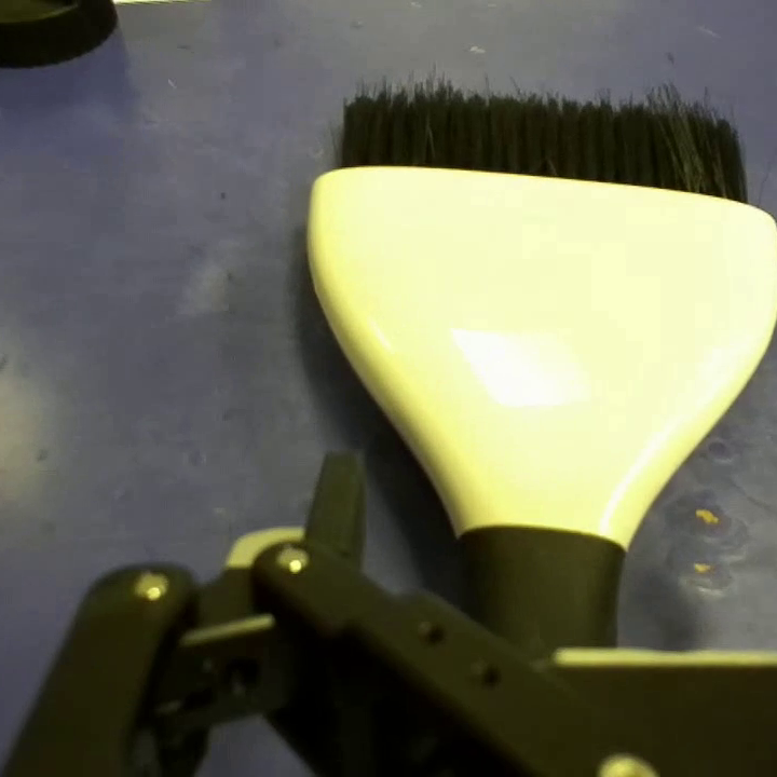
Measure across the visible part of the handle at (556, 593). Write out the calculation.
Physical span ≈ 3.1 cm
Edges: (468, 585), (616, 600)
Span in pixels = √((616 - 468)² + (600 - 585)²) = 149 px
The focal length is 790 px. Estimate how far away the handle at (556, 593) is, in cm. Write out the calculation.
Distance from the camera = focal length · physical span / span in pixels = 790 · 3.1 / 149 = 16.4 cm
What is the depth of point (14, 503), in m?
0.201
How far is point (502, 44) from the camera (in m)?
0.343
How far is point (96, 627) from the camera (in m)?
0.098
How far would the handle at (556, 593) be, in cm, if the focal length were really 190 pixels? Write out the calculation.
Distance from the camera = focal length · physical span / span in pixels = 190 · 3.1 / 149 = 4.0 cm
